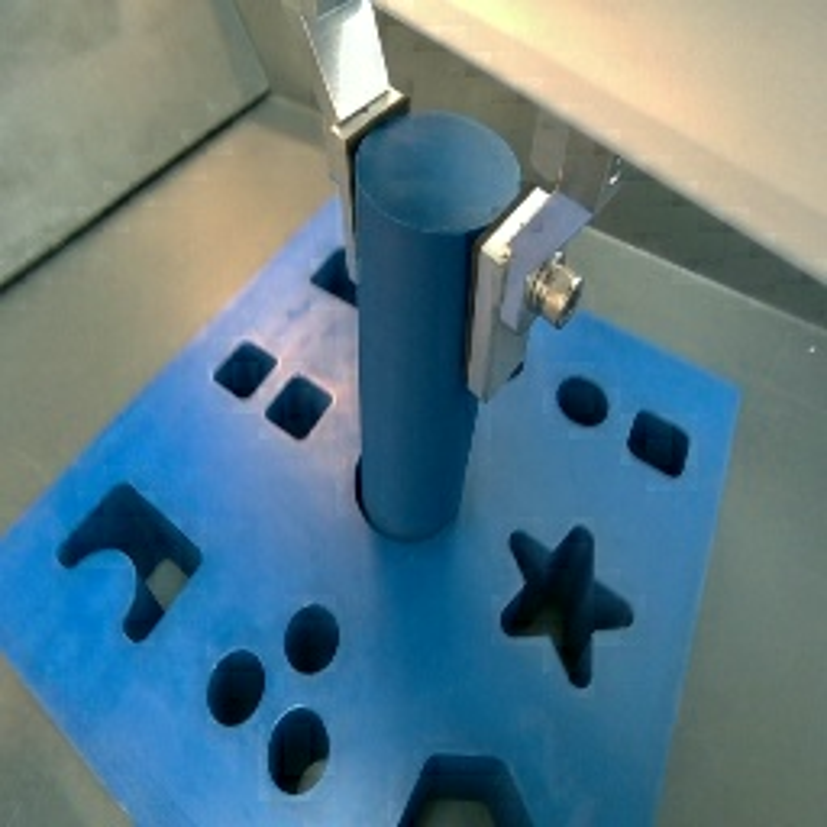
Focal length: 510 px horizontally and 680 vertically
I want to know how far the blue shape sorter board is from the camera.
It's 0.174 m away.

